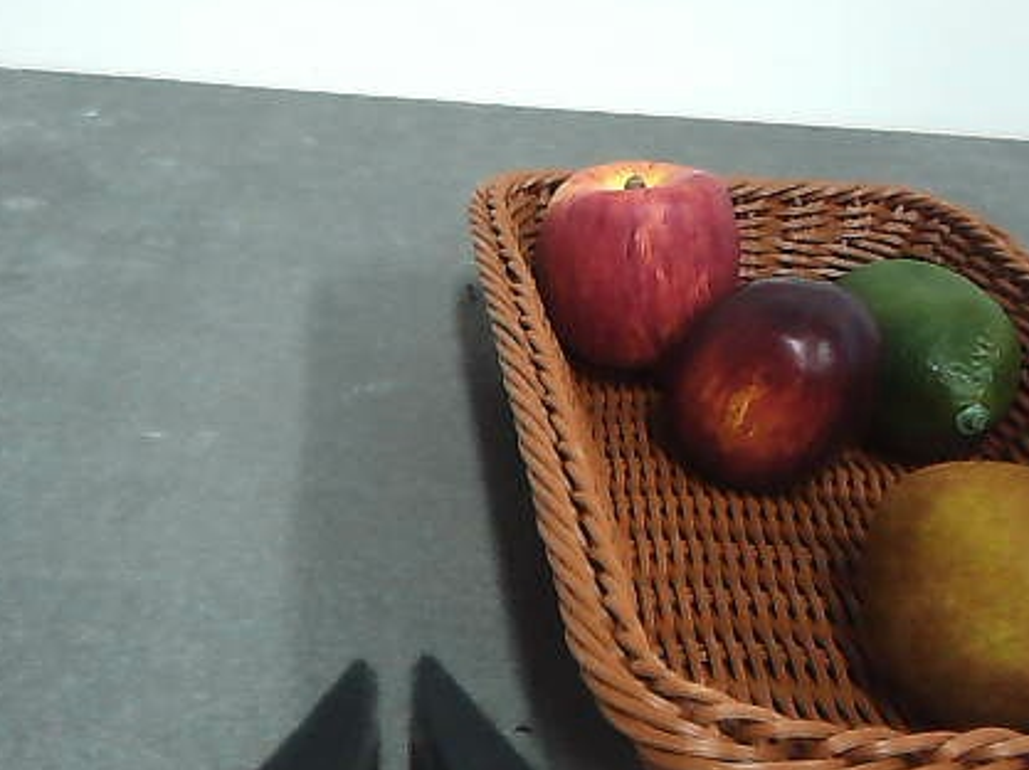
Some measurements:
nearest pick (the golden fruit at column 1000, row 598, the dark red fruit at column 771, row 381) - the golden fruit
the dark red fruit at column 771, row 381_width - 6.9 centimeters
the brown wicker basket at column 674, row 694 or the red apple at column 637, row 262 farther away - the red apple
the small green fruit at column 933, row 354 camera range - 34.3 centimeters
